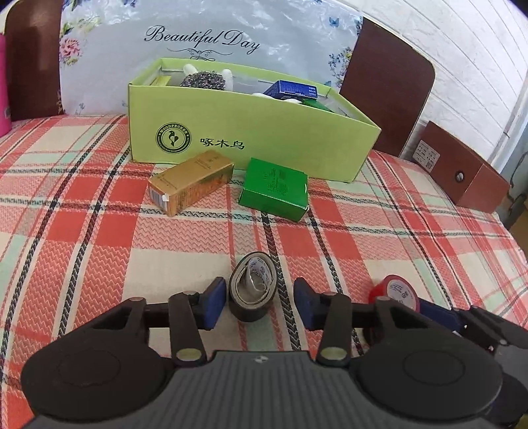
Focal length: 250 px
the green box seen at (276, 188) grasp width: 6.3 cm.
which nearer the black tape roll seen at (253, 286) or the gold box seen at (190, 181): The black tape roll.
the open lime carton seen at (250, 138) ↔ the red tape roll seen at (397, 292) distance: 19.6 cm.
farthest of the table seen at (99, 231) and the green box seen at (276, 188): The green box.
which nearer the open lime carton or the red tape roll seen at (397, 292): The red tape roll.
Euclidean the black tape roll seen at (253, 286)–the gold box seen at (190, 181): 10.5 cm.
